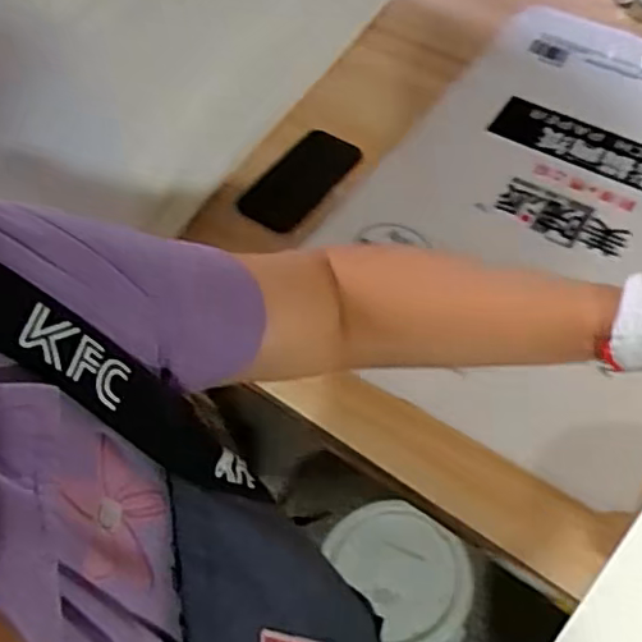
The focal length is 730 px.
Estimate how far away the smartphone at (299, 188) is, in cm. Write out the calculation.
Opposite edges: (340, 138), (256, 223)
True span across the line of sight ≈ 14.0 cm
Span in pixels = √((340 - 256)² + (223 - 138)²) = 120 px
Depth = focal length × true span / span in pixels = 730 × 14.0 / 120 = 85.2 cm
